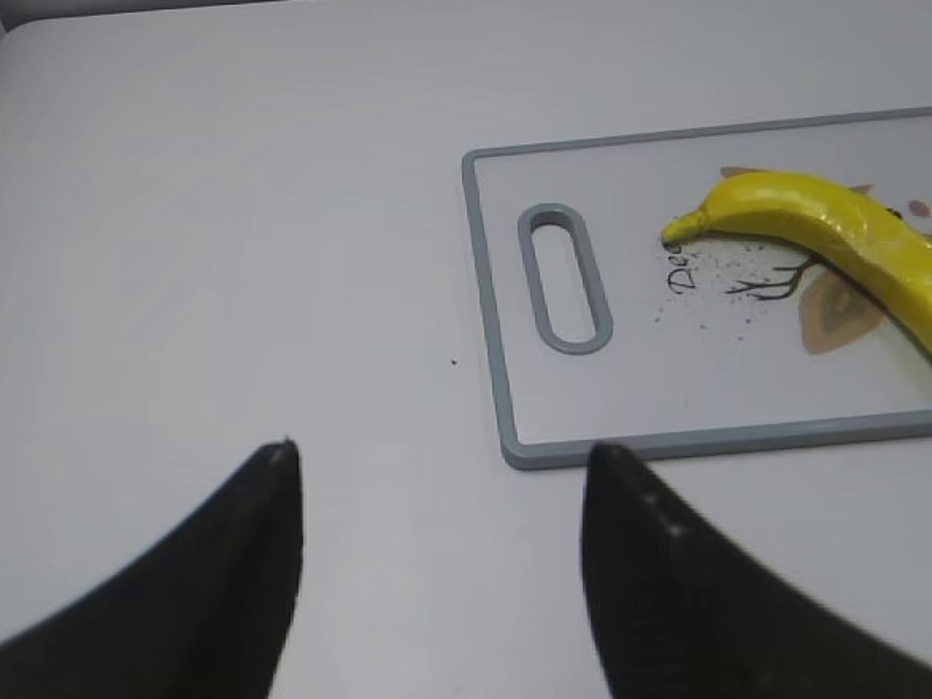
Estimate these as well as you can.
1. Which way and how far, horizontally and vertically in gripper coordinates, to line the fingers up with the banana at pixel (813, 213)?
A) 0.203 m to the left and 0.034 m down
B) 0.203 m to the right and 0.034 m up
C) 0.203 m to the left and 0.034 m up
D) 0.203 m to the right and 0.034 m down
D)
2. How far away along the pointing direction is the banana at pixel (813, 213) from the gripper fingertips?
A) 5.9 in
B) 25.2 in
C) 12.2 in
C)
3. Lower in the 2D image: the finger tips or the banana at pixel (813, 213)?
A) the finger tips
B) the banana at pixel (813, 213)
A)
